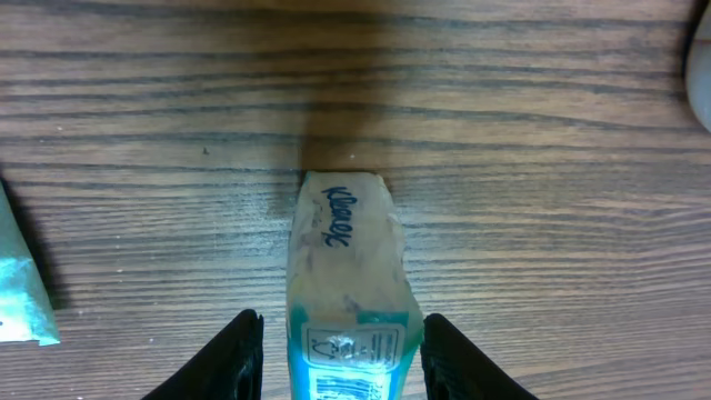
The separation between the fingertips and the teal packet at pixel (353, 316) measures 25 mm.
